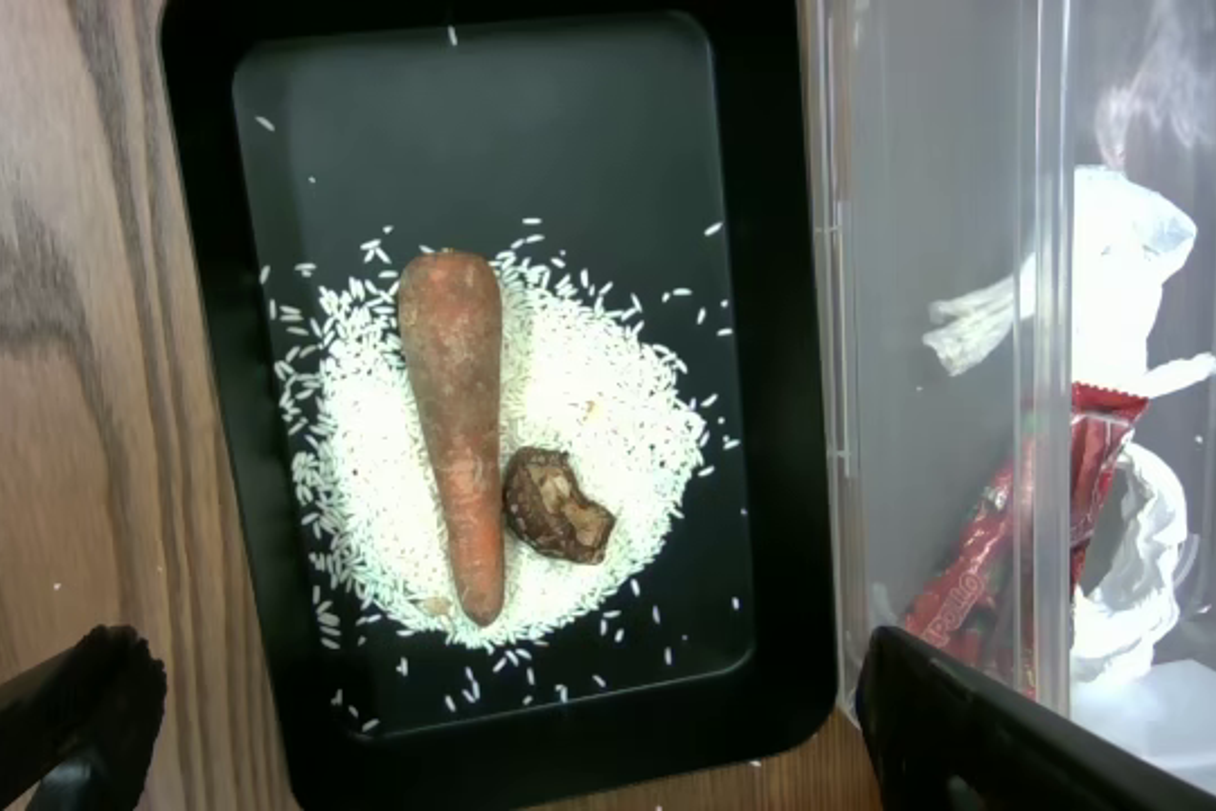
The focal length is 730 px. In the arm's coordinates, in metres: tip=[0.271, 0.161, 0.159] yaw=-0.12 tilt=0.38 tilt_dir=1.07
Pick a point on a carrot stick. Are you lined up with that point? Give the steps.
Carrot stick: at (460, 406)
Spot straight below the gripper: (441, 467)
Gap right in the picture ≈ 0.006 m
Gap up in the picture ≈ 0.020 m
Picture right, in the arm's axes = (cos(yaw), sin(yaw)) = (cos(-0.12), sin(-0.12)) = (0.993, -0.120)
Picture up, in the arm's axes = (-sin(yaw), cos(yaw)) = (0.120, 0.993)
Move = gap right * picture right + gap up * picture up = 0.006 * (0.993, -0.120) + 0.020 * (0.120, 0.993) = (0.008, 0.019) m
New position = tip + move = (0.271, 0.161) + (0.008, 0.019) = (0.279, 0.180) m
Length of the move = sqrt(0.008^2 + 0.019^2) = 0.021 m
Lined up (within 0.02 m)? 0.021 >= 0.02, so no
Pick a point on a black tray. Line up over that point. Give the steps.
Black tray: at (217, 339)
Spot straight below the gripper: (441, 467)
Gap right in the picture ≈ -0.070 m
Gap up in the picture ≈ 0.041 m
Picture right, in the arm's axes = (cos(yaw), sin(yaw)) = (cos(-0.12), sin(-0.12)) = (0.993, -0.120)
Picture up, in the arm's axes = (-sin(yaw), cos(yaw)) = (0.120, 0.993)
Move = gap right * picture right + gap up * picture up = -0.070 * (0.993, -0.120) + 0.041 * (0.120, 0.993) = (-0.065, 0.049) m
New position = tip + move = (0.271, 0.161) + (-0.065, 0.049) = (0.206, 0.210) m
Length of the move = sqrt((-0.065)^2 + 0.049^2) = 0.081 m
Already lined up (within 0.02 m)? 0.081 >= 0.02, so no
